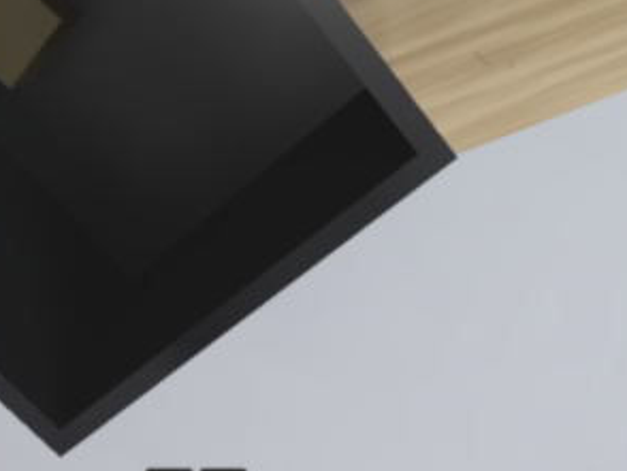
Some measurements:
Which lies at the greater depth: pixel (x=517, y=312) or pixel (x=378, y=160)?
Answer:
Pixel (x=517, y=312), I'd say.
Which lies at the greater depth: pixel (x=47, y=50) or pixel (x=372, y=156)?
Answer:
Pixel (x=47, y=50), I'd say.
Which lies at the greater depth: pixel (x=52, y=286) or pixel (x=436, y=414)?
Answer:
Pixel (x=436, y=414), I'd say.
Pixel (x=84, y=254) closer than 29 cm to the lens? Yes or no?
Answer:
Yes
